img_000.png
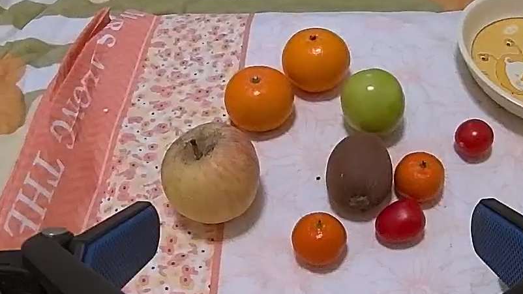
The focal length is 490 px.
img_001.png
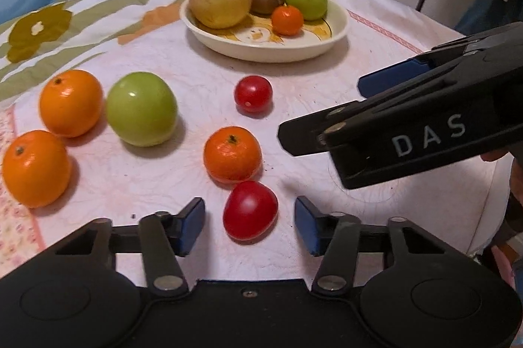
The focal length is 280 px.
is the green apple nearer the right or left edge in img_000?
right
